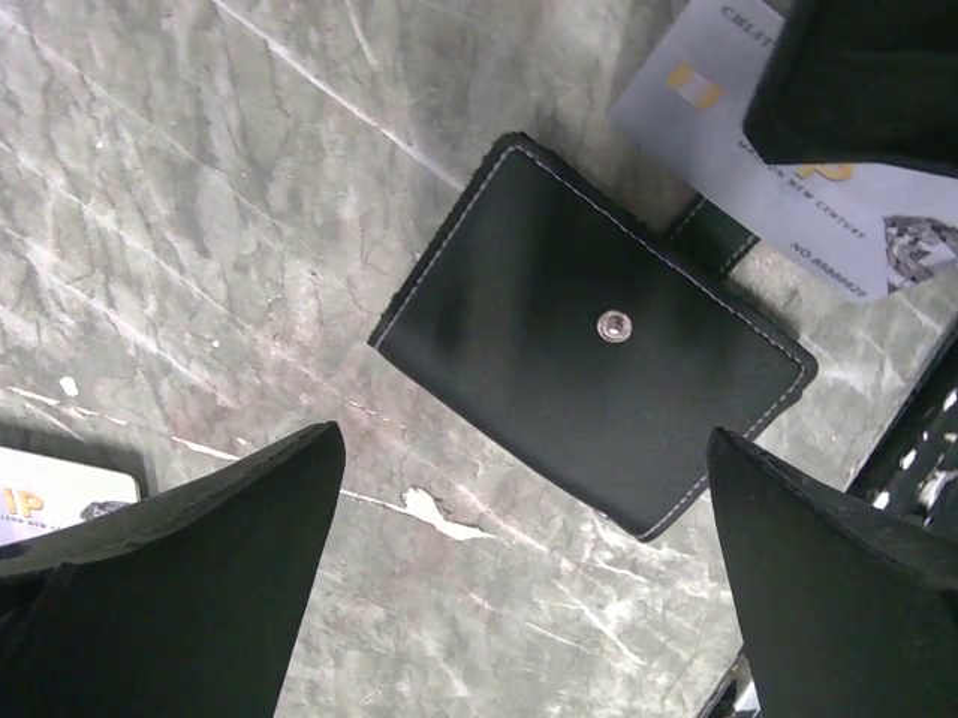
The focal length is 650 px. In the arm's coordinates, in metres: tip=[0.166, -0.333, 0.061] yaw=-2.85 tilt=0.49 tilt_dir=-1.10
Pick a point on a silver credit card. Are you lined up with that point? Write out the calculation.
Silver credit card: pixel (830, 217)
Going straight down, the gripper lands at: (540, 376)
Gap right in the image ≈ 0.070 m
Gap up in the image ≈ 0.047 m
Image right, in the arm's axes = (cos(yaw), sin(yaw)) = (cos(-2.85), sin(-2.85)) = (-0.958, -0.287)
Image up, in the arm's axes = (-sin(yaw), cos(yaw)) = (0.287, -0.958)
Move = gap right · image right + gap up · image up = 0.070 · (-0.958, -0.287) + 0.047 · (0.287, -0.958) = (-0.054, -0.065) m
New position = tip + move = (0.166, -0.333) + (-0.054, -0.065) = (0.112, -0.398) m
Distance to move = √((-0.054)² + (-0.065)²) = 0.085 m
Lined up (within 0.02 m)? 0.085 ≥ 0.02, so no
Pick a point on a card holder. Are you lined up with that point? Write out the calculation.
Card holder: pixel (590, 337)
Going straight down, the gripper lands at: (540, 376)
Gap right in the image ≈ 0.014 m
Gap up in the image ≈ 0.012 m
Image right, in the arm's axes = (cos(yaw), sin(yaw)) = (cos(-2.85), sin(-2.85)) = (-0.958, -0.287)
Image up, in the arm's axes = (-sin(yaw), cos(yaw)) = (0.287, -0.958)
Move = gap right · image right + gap up · image up = 0.014 · (-0.958, -0.287) + 0.012 · (0.287, -0.958) = (-0.010, -0.016) m
New position = tip + move = (0.166, -0.333) + (-0.010, -0.016) = (0.156, -0.349) m
Distance to move = √((-0.010)² + (-0.016)²) = 0.019 m
Lined up (within 0.02 m)? 0.019 < 0.02, so yes
